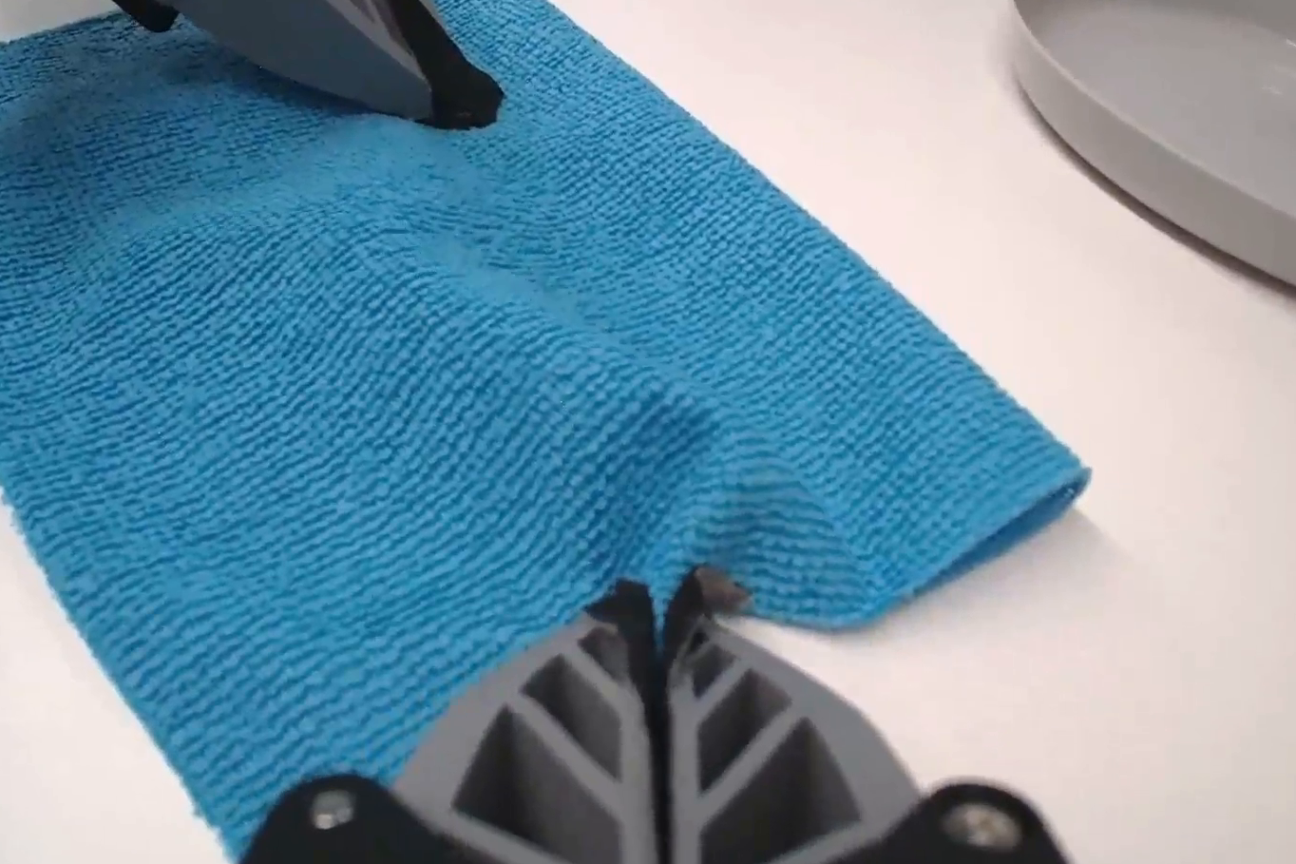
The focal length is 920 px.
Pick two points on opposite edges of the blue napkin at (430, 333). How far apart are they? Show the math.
Real size ≈ 14.0 cm
Edges: (3, 491), (790, 201)
Size in the image = sqrt((790 - 3)^2 + (491 - 201)^2) = 839 px
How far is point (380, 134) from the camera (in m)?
0.19
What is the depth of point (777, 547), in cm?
12.5
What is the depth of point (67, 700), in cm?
10.7
